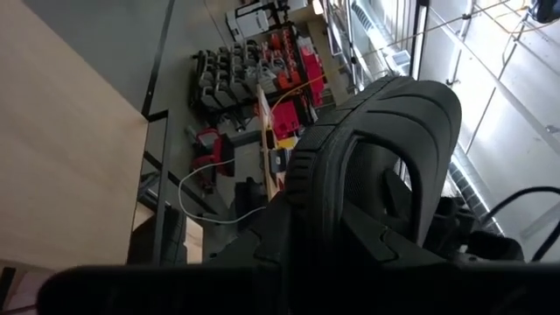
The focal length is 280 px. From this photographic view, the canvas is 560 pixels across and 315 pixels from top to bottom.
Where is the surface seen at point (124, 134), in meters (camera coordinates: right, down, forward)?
(-0.176, -0.029, 0.315)

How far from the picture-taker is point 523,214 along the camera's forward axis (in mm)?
2695

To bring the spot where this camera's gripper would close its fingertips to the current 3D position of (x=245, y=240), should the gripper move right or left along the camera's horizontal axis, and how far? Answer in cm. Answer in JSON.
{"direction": "left", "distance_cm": 1.9}

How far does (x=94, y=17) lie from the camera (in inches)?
72.39

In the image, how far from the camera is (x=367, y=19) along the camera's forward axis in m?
4.350

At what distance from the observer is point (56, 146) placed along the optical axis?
0.228 m

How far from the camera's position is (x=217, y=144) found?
2.544 m

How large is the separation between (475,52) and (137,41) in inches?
126.30

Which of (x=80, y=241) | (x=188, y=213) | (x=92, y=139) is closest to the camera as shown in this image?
(x=80, y=241)

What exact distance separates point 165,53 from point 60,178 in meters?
2.789

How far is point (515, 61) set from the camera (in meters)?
2.463

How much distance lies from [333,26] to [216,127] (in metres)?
3.039

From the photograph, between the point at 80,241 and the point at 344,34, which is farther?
the point at 344,34

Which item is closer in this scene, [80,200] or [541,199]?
[80,200]

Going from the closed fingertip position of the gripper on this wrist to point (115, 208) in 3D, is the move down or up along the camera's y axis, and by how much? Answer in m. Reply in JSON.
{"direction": "down", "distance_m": 0.028}

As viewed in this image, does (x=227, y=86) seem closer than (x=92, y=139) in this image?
No

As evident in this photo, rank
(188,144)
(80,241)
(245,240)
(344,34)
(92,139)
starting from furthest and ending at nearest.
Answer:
(344,34) > (188,144) > (92,139) > (80,241) > (245,240)

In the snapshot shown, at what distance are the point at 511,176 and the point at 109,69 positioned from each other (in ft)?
11.827

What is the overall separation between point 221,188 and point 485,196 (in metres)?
2.811

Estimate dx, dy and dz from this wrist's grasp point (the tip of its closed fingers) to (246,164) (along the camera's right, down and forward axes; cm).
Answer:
(-35.3, 2.8, 263.5)

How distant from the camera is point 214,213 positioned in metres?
2.664

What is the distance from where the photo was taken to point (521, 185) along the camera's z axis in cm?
266.5

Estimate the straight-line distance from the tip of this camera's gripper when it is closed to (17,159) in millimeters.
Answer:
215

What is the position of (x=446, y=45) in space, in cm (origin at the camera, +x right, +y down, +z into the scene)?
(190.5, -131.9, 324.2)

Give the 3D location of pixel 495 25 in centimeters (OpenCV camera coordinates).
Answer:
(195.5, -122.7, 256.1)

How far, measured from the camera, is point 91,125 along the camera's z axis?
27.0 centimetres

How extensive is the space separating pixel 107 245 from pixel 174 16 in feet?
11.219
